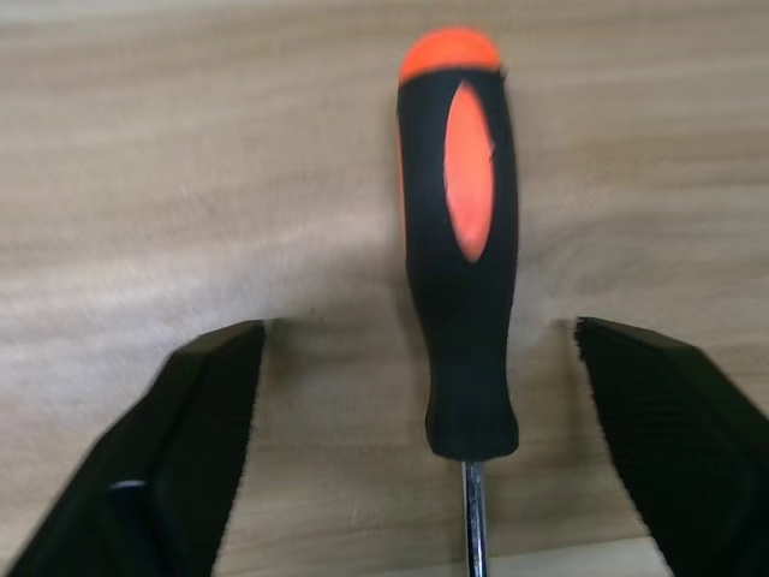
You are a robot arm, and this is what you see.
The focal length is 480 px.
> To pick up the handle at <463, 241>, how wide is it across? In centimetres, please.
2.2 centimetres
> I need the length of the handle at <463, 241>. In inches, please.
3.4 inches
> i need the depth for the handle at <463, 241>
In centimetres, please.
9.2 centimetres
